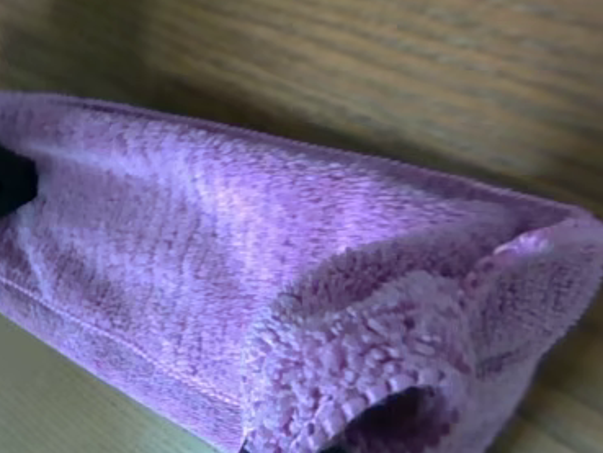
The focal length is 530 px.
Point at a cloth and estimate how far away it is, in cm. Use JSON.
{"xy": [268, 262], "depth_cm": 16.6}
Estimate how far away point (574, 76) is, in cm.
13.4
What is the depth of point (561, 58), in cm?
13.5
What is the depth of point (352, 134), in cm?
16.4
